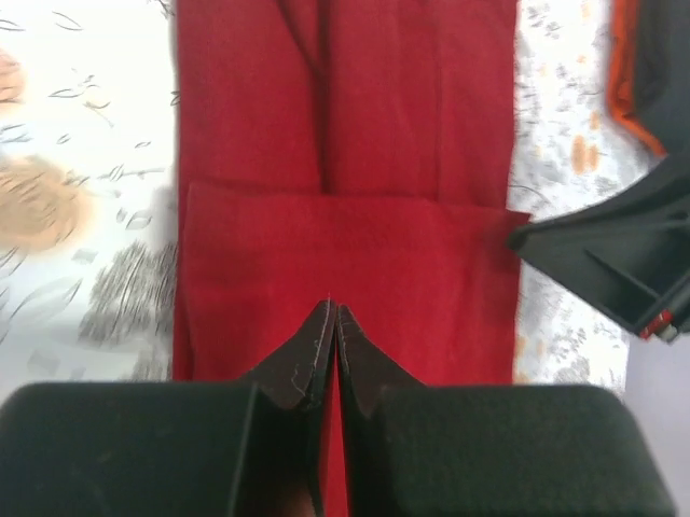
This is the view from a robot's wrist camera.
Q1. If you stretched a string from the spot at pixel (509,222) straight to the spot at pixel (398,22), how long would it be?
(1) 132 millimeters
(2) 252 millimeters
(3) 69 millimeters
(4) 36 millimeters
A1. 1

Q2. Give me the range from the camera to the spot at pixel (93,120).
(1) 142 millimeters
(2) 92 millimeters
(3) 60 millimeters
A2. 1

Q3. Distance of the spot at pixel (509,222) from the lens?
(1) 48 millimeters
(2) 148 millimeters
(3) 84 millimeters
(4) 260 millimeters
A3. 4

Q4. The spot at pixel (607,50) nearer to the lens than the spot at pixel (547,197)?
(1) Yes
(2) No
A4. 2

